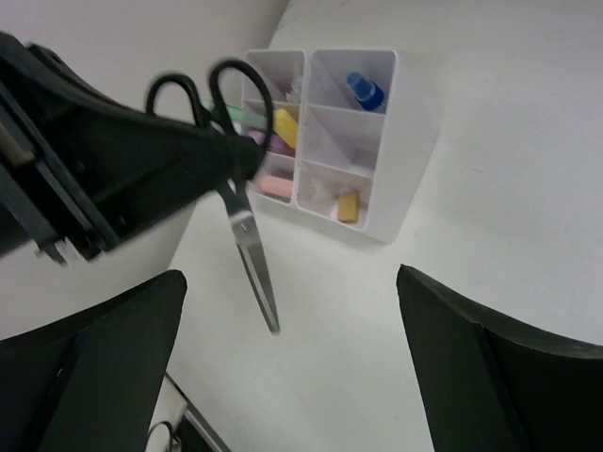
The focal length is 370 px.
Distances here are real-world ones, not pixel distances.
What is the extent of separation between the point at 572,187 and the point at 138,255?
59.6 centimetres

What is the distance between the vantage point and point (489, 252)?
34.8cm

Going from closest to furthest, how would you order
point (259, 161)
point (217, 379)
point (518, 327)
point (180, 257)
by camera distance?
point (518, 327) < point (259, 161) < point (217, 379) < point (180, 257)

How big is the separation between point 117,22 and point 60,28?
0.069 meters

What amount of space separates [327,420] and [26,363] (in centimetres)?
38.9

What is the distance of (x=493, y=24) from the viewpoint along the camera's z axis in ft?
1.307

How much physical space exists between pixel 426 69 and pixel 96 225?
0.402 meters

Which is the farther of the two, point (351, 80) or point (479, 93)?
point (479, 93)

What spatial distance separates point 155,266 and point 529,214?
56.4 centimetres

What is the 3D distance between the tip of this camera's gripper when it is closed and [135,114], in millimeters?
102

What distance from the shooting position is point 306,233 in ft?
1.562

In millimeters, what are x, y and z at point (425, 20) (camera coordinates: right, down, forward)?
(149, -254, 449)

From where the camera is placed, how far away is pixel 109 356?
0.303 feet

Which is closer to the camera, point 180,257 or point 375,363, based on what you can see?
point 375,363

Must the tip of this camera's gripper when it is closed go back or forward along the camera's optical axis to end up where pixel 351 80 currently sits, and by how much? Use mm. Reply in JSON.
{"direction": "forward", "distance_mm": 173}

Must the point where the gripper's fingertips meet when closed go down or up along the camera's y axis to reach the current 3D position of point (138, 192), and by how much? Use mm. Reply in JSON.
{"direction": "up", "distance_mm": 36}

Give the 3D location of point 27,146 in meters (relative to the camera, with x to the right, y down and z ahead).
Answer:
(-0.113, -0.034, 0.151)

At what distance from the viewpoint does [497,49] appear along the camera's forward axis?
1.274ft

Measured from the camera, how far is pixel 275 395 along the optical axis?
446 mm

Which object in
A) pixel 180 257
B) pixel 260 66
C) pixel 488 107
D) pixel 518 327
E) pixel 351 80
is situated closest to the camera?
pixel 518 327

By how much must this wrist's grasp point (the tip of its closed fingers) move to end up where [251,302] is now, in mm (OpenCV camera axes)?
(-65, 81, 353)

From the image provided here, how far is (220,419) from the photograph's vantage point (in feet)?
1.591

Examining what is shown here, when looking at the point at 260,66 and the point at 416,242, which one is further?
the point at 260,66

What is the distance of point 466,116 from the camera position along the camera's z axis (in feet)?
1.284

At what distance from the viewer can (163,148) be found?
175mm

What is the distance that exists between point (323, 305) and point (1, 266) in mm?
429

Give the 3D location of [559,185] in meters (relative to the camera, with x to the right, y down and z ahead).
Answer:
(0.228, -0.039, 0.328)
